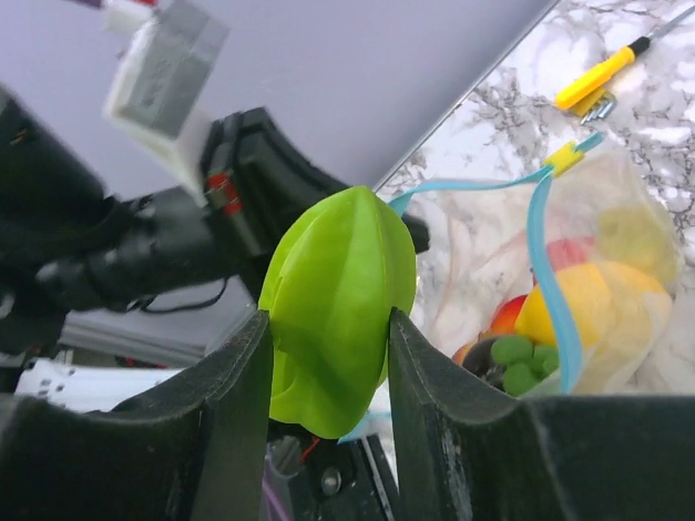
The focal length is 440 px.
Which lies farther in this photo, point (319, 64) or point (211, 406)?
point (319, 64)

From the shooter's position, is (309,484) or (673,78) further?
(309,484)

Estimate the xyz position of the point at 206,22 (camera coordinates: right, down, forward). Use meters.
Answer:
(-0.055, -0.093, 0.170)

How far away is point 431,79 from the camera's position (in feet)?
2.013

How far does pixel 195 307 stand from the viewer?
0.765m

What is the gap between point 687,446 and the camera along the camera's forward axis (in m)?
0.031

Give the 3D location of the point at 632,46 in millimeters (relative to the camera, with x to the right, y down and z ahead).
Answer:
(285, -215, 427)

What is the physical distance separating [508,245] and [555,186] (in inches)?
11.28

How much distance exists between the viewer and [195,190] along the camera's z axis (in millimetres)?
191

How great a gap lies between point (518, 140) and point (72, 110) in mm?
522

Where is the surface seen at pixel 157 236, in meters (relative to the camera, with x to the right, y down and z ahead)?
(-0.097, -0.012, 0.223)

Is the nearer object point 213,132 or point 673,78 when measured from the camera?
point 213,132

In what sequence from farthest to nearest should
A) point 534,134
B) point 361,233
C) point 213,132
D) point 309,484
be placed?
point 309,484, point 534,134, point 213,132, point 361,233

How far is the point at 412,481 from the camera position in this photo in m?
0.078

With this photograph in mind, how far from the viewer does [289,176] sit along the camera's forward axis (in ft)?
0.698

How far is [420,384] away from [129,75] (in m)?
0.152

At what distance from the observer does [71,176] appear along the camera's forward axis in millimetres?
199

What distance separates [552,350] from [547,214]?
0.302 feet

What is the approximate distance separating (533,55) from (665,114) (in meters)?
0.192

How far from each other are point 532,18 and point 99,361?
33.00 inches

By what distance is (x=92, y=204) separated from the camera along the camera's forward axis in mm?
212

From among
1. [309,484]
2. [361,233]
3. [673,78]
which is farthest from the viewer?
[309,484]

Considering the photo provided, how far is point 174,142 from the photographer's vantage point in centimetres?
17.6
